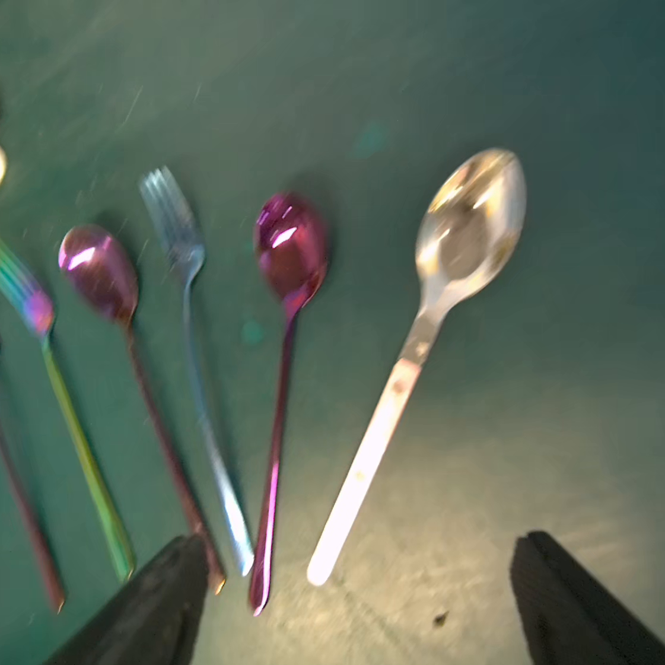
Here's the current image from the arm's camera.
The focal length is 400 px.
Operator: A gripper sweeps horizontally across the image from the left edge to the right edge. Which does it pass first, the silver spoon located at (466, 235) or the purple spoon located at (100, 271)?
Robot: the purple spoon
Operator: If this image were rotated 180 degrees, which side of the blue fork located at (177, 227) would the gripper be on, left or right?
Robot: left
Operator: Once the picture is given a quarter turn to the left, is the silver spoon located at (466, 235) positioned lower or higher than the purple spoon located at (100, 271)?
Robot: higher
Operator: Suppose the blue fork located at (177, 227) is dragged straight away from the rainbow fork located at (20, 289). Which way does it move in the camera's view, right or left?
Robot: right
Operator: Sorting items by how far they are from the camera, closest first, does the silver spoon located at (466, 235) come after the rainbow fork located at (20, 289)?
Robot: no
Operator: If the rainbow fork located at (20, 289) were pushed to the right in the image, would it end up nearer the photo's centre?
Robot: yes
